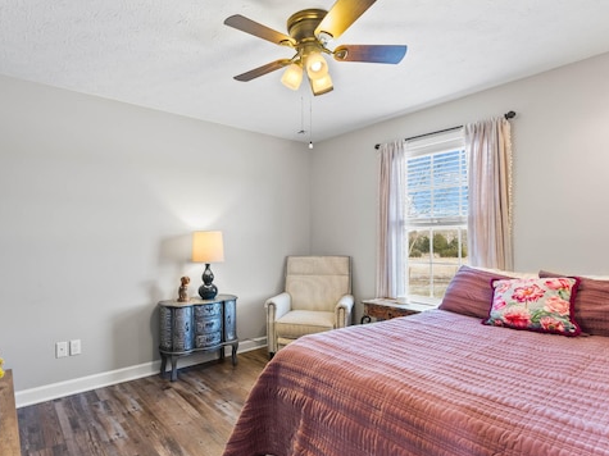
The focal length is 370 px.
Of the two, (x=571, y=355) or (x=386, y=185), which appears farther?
(x=386, y=185)

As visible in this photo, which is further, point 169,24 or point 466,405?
point 169,24

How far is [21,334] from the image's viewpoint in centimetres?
268

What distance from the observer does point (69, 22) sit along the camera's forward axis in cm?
199

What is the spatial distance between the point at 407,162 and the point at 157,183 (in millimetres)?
2504

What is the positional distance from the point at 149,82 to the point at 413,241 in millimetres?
2856

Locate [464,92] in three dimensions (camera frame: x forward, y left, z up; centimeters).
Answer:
(325, -138, 117)

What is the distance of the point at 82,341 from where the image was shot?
2973 millimetres

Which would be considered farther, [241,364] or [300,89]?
[241,364]

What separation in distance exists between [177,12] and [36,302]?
7.91ft

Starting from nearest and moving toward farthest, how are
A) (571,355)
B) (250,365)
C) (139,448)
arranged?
(571,355) < (139,448) < (250,365)

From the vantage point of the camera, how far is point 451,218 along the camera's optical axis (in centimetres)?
351

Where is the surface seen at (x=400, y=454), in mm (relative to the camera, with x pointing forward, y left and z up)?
(1341, -337, -804)

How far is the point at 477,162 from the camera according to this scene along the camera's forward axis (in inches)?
126

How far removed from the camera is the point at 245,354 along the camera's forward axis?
3.99 metres

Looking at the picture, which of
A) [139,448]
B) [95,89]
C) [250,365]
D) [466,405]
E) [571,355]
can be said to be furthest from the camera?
[250,365]

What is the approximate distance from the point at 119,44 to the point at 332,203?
9.38ft

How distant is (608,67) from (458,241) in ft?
5.37

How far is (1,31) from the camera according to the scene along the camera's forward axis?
2051 millimetres

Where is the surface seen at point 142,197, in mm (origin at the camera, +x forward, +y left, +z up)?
(3322, 1514, 282)

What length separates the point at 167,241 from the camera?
137 inches

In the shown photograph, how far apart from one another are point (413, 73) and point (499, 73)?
670mm

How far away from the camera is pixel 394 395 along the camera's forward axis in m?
1.44
